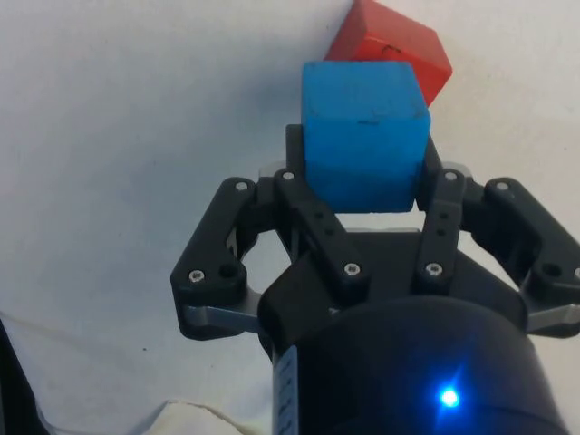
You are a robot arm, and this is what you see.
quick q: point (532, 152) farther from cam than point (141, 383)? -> Nope
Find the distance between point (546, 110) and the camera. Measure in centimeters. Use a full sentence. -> The camera sees point (546, 110) at a depth of 34.4cm.
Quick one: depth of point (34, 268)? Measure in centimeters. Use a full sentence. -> From the viewpoint of this photo, point (34, 268) is 44.0cm away.
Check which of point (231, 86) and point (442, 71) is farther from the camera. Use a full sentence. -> Between point (231, 86) and point (442, 71), the one lying at greater depth is point (231, 86).
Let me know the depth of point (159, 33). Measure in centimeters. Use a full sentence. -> The camera sees point (159, 33) at a depth of 31.2cm.
